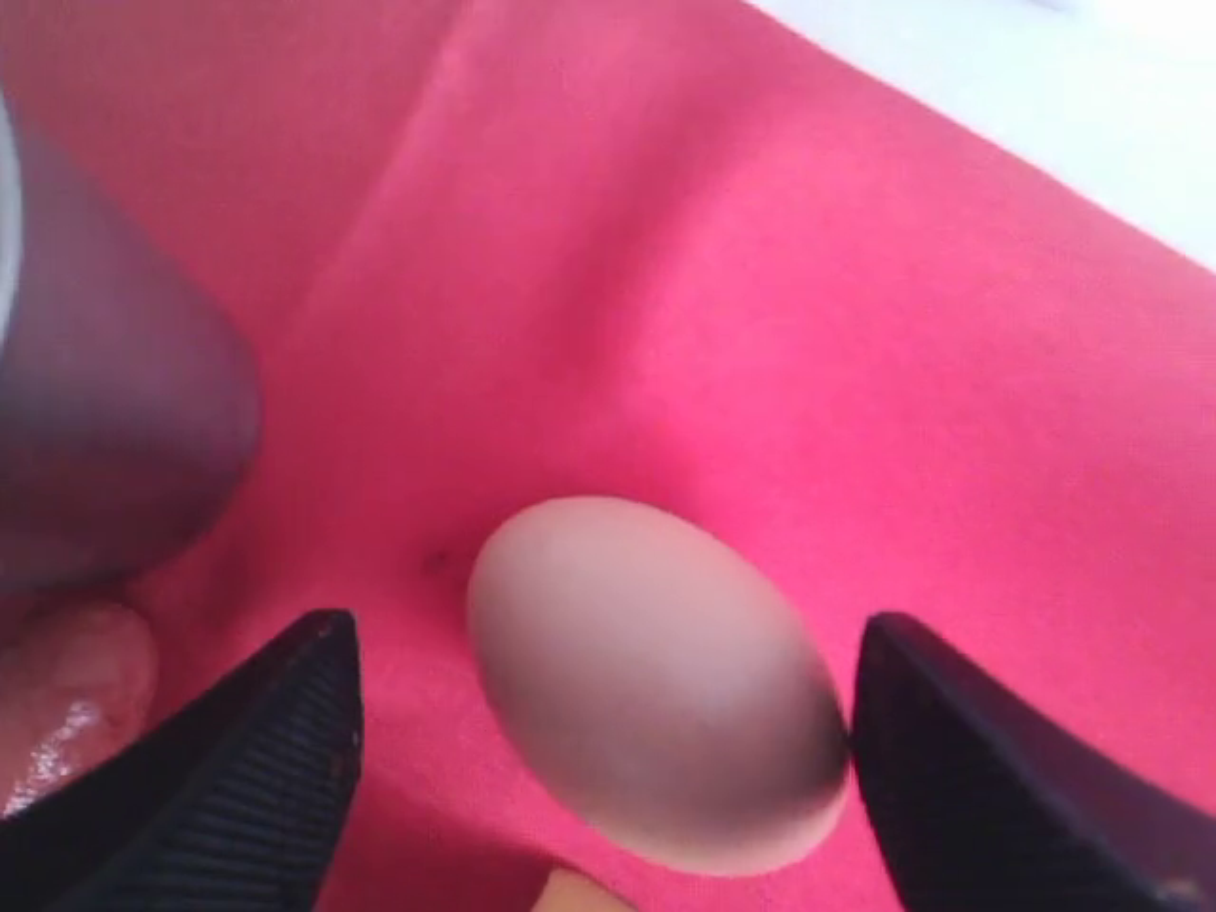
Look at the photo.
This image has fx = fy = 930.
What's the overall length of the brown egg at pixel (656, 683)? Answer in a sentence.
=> Measured along its longest side, the brown egg at pixel (656, 683) is about 5.7 cm.
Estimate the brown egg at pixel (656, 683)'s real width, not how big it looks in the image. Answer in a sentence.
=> To fit around the brown egg at pixel (656, 683), the fingers should spread 4.0 cm.
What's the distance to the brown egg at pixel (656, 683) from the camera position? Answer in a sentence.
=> Seen from the camera, the brown egg at pixel (656, 683) lies at a depth of 11.6 cm.
